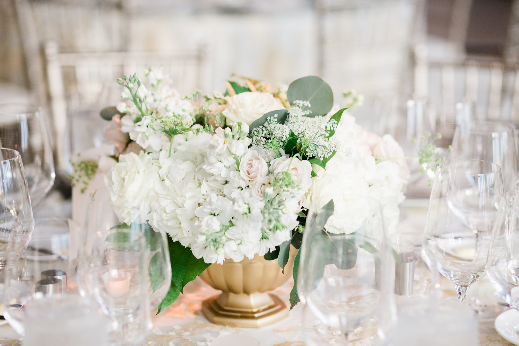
The range from the camera to the white floral centerpiece is 780 millimetres.
The camera sees the gold footed urn vase at a depth of 887 millimetres.
